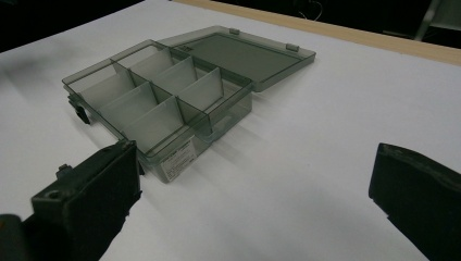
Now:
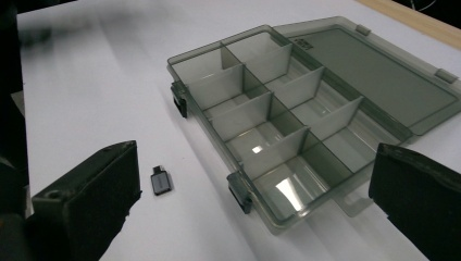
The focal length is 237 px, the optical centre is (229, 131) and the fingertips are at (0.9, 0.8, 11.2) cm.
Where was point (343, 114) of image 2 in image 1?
[209, 85]
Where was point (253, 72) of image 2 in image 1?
[136, 72]
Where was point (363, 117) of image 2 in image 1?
[228, 84]
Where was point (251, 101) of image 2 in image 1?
[133, 91]
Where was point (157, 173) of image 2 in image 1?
[62, 169]
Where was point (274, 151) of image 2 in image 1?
[154, 120]
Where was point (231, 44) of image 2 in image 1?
[121, 59]
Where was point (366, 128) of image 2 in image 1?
[232, 91]
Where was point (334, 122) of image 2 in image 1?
[204, 92]
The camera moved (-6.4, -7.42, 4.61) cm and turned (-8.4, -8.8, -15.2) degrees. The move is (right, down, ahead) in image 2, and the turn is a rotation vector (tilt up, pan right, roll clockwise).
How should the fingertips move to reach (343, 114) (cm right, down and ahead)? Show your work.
Same point in image 1: (209, 85)
Lens distortion: small
Without the rotation = (209, 85) rotated by (8.4, 8.8, 15.2) degrees = (263, 49)
Shift in x = 263 - 343 = -80 px
Pixels from centre = 263 - 229 = 34 px
Depth = (focal length * move right - pixels from centre * move ahead) / shift = (237 * (-6.4) - 34 * 4.61) / (-80) = (-1516.8 - 156.74) / (-80) = -1673.54 / (-80) = 20.9 cm
Right of the camera = (x - centre x) * depth / focal length = (343 - 229) * 20.9 / 237 = 10.1 cm
Down from the camera = (y - centre y) * depth / focal length = (114 - 131) * 20.9 / 237 = -1.5 cm
Offset = (right, down, depth) - fingertips = (10.1, -1.5, 20.9) - (0.9, 0.8, 11.2) = (9.2, -2.3, 9.7) cm
Would the fingertips close on that exact spot? no
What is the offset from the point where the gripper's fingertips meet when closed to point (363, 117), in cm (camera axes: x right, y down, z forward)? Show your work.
Same point in image 1: (228, 84)
Lens distortion: small
Without the rotation = (228, 84) rotated by (8.4, 8.8, 15.2) degrees = (283, 52)
Shift in x = 283 - 363 = -80 px
Pixels from centre = 283 - 229 = 54 px
Depth = (focal length * move right - pixels from centre * move ahead) / shift = (237 * (-6.4) - 54 * 4.61) / (-80) = (-1516.8 - 248.94) / (-80) = -1765.74 / (-80) = 22.1 cm
Right of the camera = (x - centre x) * depth / focal length = (363 - 229) * 22.1 / 237 = 12.5 cm
Down from the camera = (y - centre y) * depth / focal length = (117 - 131) * 22.1 / 237 = -1.3 cm
Offset = (right, down, depth) - fingertips = (12.5, -1.3, 22.1) - (0.9, 0.8, 11.2) = (11.6, -2.1, 10.9) cm
Would the fingertips close on that exact spot? no
